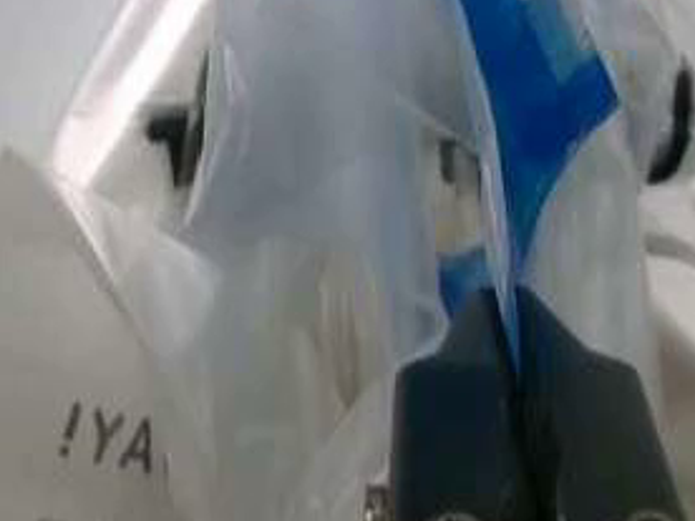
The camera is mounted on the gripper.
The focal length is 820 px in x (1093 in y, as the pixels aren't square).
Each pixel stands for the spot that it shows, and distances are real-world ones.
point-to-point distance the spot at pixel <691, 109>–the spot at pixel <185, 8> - 6.7 inches
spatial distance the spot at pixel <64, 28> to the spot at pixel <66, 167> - 1.4 inches
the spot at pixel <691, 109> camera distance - 10.4 inches
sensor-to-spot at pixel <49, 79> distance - 11.5 inches
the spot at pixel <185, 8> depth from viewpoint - 11.1 inches
